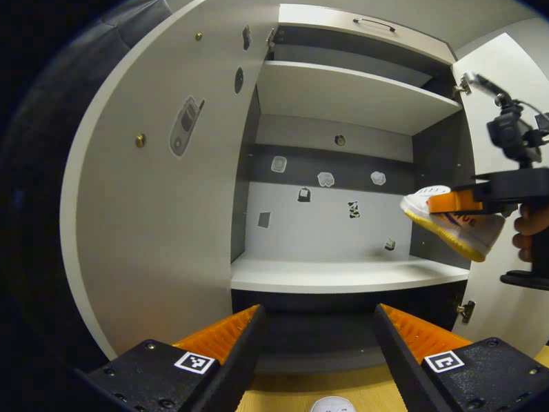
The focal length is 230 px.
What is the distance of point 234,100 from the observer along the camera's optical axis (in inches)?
9.11

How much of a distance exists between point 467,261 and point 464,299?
9.0cm

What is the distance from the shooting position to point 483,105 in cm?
24.7

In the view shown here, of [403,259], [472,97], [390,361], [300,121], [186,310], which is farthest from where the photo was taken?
[300,121]

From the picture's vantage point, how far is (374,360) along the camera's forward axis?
0.897 feet

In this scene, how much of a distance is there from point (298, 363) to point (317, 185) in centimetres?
47.3

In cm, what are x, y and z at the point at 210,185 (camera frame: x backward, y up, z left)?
(-20.8, 2.2, 6.3)

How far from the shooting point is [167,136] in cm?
11.6

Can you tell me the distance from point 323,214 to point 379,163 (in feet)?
0.779

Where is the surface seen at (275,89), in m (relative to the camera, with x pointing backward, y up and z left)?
(-0.455, 0.310, 0.012)

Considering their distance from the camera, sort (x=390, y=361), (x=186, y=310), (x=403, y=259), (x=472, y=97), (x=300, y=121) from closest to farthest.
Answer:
1. (x=390, y=361)
2. (x=186, y=310)
3. (x=472, y=97)
4. (x=403, y=259)
5. (x=300, y=121)

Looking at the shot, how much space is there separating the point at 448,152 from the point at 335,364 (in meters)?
0.577

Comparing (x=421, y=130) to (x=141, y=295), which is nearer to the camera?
(x=141, y=295)

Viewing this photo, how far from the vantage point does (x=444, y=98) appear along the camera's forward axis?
0.338m

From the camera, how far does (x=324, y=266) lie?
0.434 meters

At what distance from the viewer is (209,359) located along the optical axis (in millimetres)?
68

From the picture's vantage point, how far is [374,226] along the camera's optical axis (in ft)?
1.833

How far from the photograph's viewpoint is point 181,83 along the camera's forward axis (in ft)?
0.365

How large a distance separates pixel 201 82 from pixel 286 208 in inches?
18.07

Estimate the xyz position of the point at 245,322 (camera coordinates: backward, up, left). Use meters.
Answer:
(-0.121, -0.082, 0.022)

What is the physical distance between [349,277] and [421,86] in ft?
2.226

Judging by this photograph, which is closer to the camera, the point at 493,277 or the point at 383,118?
the point at 493,277

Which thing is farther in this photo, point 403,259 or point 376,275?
point 403,259
